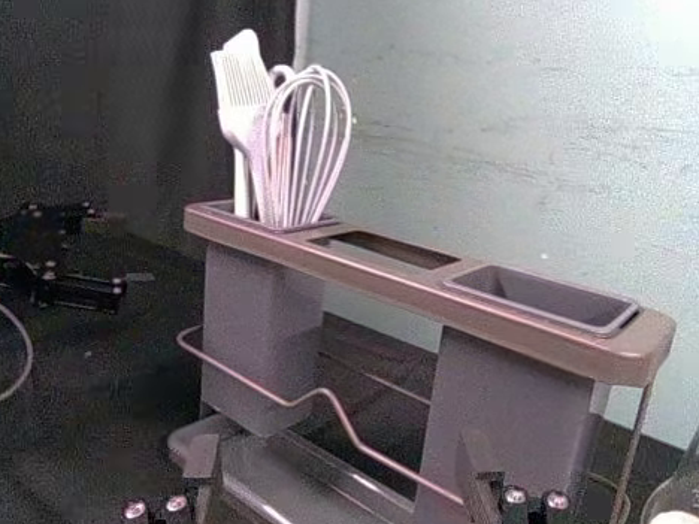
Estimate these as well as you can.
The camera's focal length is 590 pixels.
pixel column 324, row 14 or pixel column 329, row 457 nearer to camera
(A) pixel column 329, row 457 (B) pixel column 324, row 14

A

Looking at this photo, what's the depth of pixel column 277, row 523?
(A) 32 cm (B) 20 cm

A

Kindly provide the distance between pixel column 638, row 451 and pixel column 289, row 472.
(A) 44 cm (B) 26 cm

B

